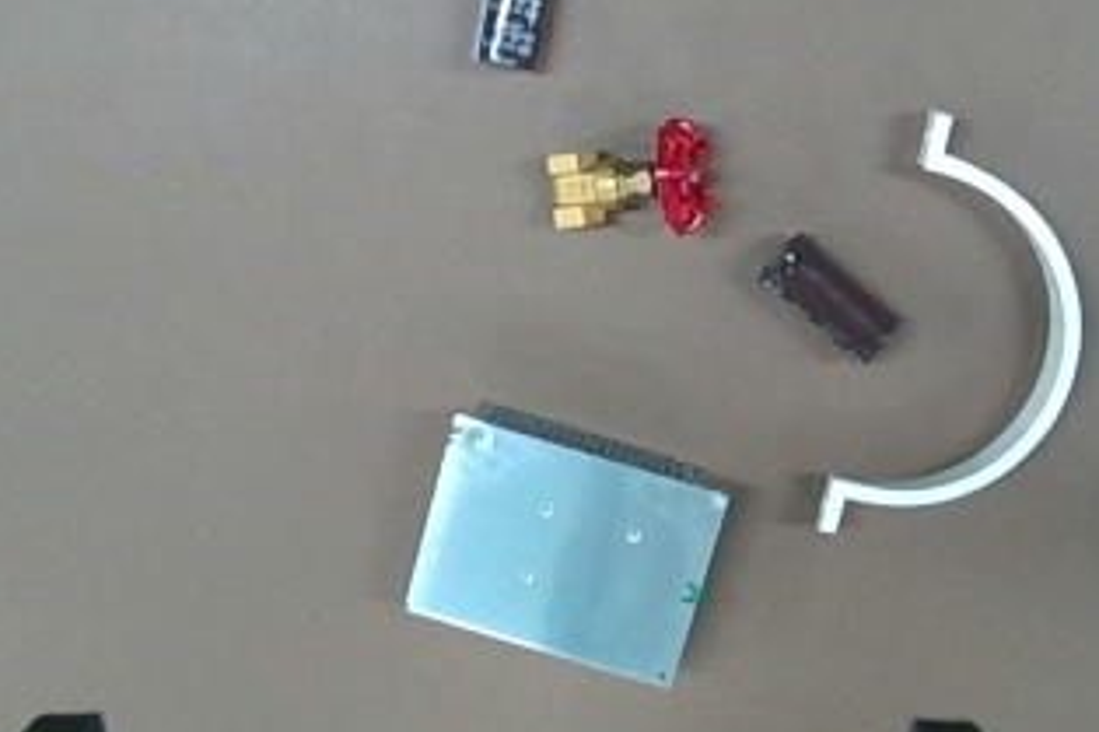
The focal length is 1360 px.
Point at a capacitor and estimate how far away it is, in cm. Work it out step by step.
Location: (827, 299)
Edge pixels: (773, 251), (887, 349)
Apparent size = √((887 - 773)² + (349 - 251)²) = 150 px
True size ≈ 6.8 cm
Depth = focal length × true size / apparent size = 1360 × 6.8 / 150 = 61.7 cm
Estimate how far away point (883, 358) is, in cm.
63.4
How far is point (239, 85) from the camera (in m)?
0.642
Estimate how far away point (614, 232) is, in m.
0.637
